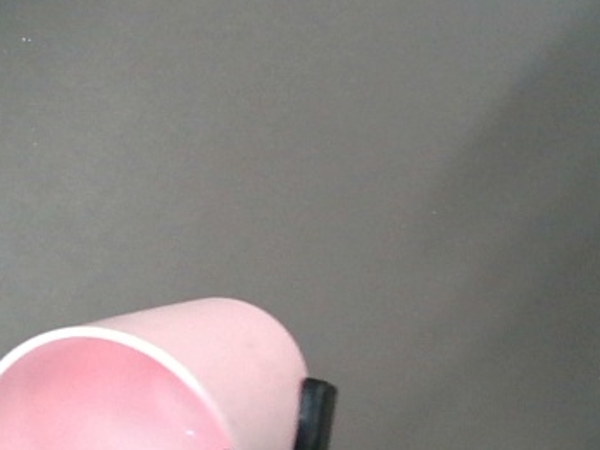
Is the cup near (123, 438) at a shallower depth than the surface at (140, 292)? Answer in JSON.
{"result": true}

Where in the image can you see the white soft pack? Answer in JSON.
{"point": null}

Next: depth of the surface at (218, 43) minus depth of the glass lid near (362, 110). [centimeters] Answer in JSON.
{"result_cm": null}

